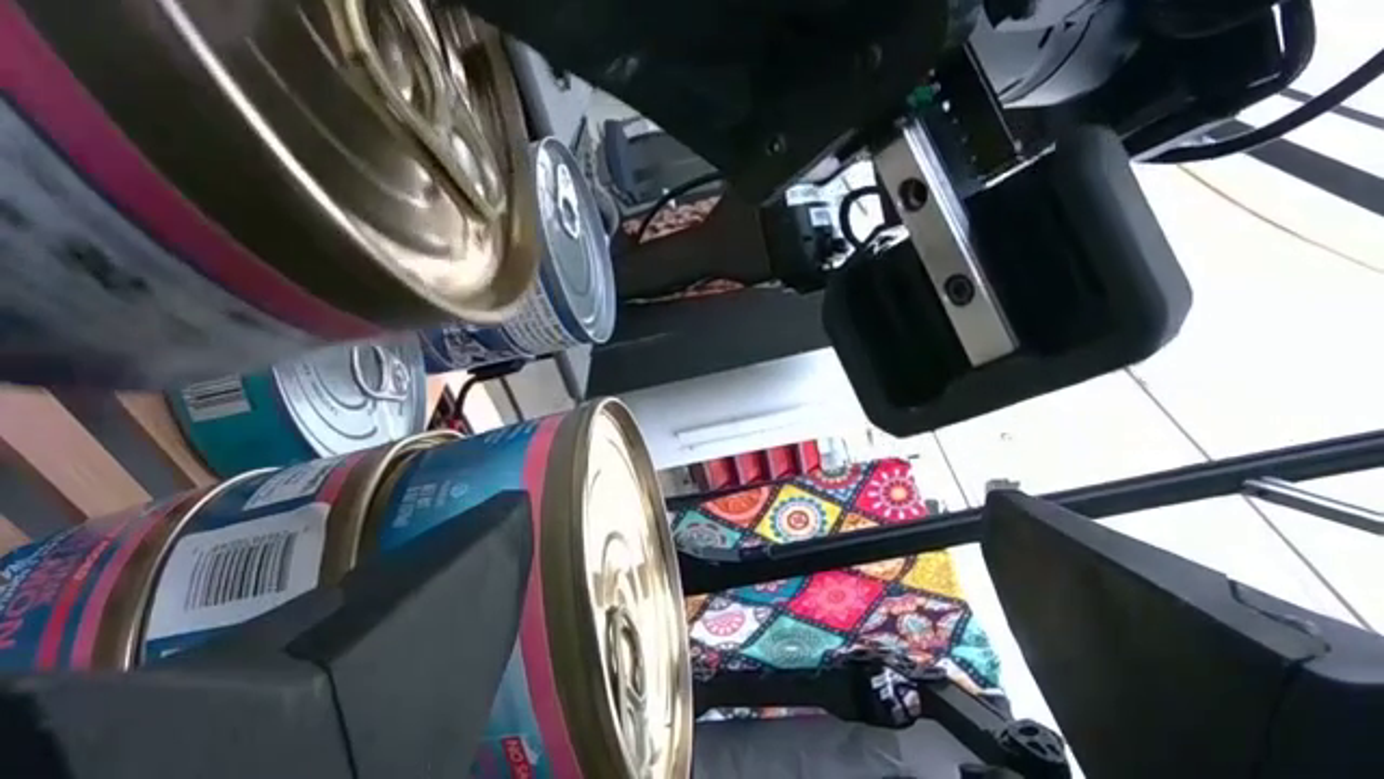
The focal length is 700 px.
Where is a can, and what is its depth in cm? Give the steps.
Pixel: (334, 403)
Edge pixels: (187, 438), (424, 379)
Size in the image = √((424 - 187)² + (438 - 379)²) = 244 px
Real size ≈ 7.9 cm
Distance = focal length × real size / size in the image = 700 × 7.9 / 244 = 22.7 cm
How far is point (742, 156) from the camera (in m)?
0.13
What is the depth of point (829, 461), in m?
3.42
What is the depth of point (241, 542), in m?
0.12
